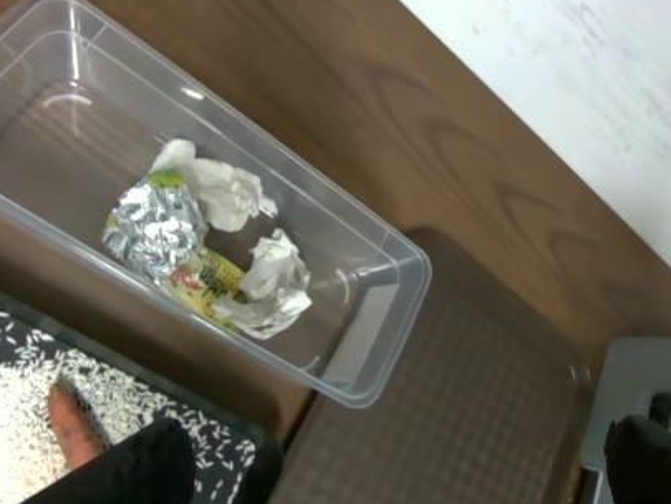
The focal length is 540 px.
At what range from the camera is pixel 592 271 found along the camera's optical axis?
0.64m

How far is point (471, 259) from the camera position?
0.56 m

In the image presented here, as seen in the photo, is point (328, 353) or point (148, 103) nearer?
point (148, 103)

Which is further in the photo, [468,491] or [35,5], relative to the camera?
[468,491]

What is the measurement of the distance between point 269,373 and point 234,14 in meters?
0.32

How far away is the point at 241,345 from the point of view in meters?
0.37

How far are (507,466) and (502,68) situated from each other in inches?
17.03

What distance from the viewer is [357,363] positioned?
1.387 feet

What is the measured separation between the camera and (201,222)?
41.3 cm

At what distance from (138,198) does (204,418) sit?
0.17 meters

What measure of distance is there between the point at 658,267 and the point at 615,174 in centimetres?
17.2

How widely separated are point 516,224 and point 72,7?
0.46 metres

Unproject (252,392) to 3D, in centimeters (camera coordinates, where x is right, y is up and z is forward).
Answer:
(-6.5, -11.3, 44.4)

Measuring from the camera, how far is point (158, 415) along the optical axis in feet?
1.34

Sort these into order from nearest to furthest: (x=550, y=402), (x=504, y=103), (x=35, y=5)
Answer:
1. (x=35, y=5)
2. (x=550, y=402)
3. (x=504, y=103)

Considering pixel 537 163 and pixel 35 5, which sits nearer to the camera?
pixel 35 5

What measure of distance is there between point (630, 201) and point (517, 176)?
0.558 ft

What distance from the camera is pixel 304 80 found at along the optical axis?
519mm

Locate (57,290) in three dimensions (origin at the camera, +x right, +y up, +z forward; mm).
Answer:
(-194, -28, 401)

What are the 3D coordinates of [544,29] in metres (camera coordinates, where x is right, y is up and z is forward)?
(0.212, 0.227, 0.526)

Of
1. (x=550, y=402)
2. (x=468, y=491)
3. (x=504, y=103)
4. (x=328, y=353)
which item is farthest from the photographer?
(x=504, y=103)

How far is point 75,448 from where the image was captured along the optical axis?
368mm

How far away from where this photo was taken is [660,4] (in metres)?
0.45
